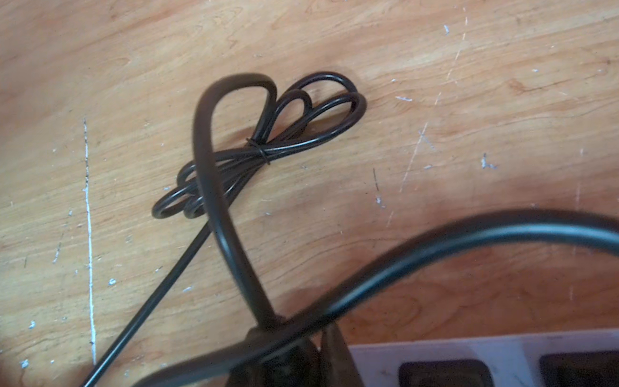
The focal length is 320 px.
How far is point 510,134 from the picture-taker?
15.4 cm

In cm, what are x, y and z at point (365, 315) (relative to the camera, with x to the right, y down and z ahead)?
(2.4, 4.9, 14.7)

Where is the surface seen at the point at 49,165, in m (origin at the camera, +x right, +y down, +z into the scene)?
(-0.185, -0.019, 0.216)

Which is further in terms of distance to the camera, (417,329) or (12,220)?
(12,220)

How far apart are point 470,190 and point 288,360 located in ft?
0.368

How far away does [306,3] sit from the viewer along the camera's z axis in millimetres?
204

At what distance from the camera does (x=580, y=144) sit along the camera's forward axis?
0.480 ft

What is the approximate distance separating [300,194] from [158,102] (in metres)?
0.122

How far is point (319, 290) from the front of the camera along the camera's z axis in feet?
0.507

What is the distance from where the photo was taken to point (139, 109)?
8.33 inches

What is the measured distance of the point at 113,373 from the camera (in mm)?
167

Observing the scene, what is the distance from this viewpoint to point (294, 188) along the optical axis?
171 millimetres

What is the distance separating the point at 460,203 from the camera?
151mm

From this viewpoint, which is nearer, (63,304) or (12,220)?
(63,304)

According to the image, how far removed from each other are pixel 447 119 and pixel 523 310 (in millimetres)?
84

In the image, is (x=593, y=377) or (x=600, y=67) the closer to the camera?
(x=593, y=377)

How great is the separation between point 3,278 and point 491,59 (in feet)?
1.031
